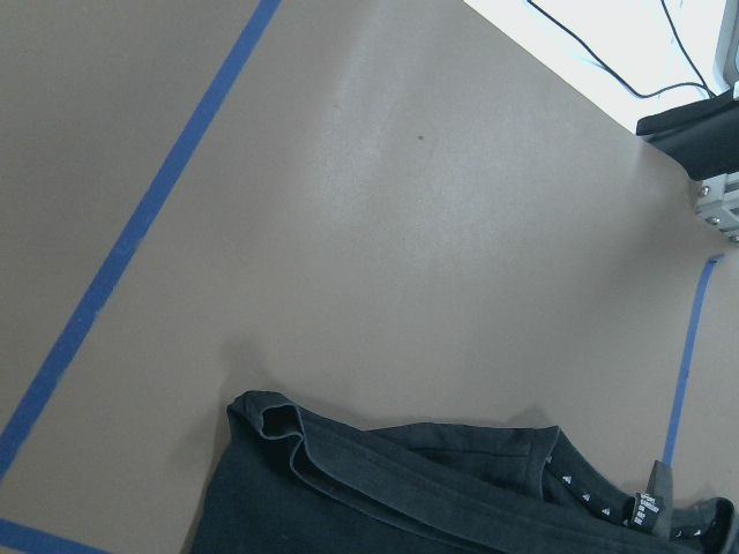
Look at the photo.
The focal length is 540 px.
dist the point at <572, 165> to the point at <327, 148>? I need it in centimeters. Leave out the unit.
19.7

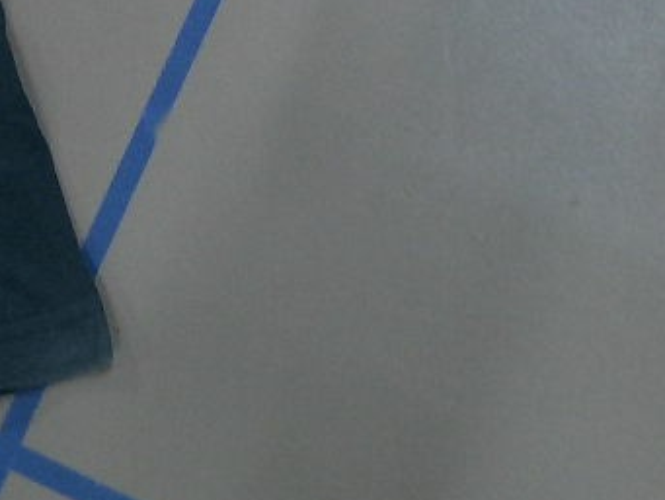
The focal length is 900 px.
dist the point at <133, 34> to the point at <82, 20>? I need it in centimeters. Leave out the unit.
2.1

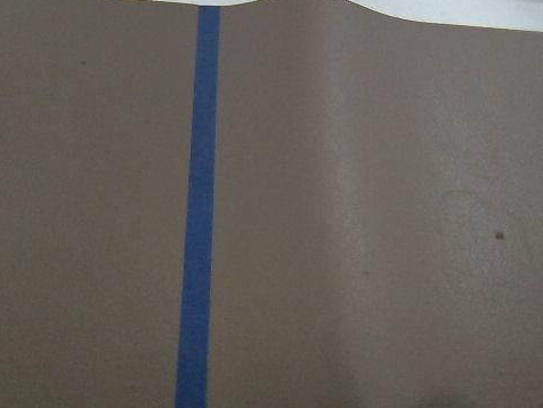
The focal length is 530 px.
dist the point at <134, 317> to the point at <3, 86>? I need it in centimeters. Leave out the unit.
11.5

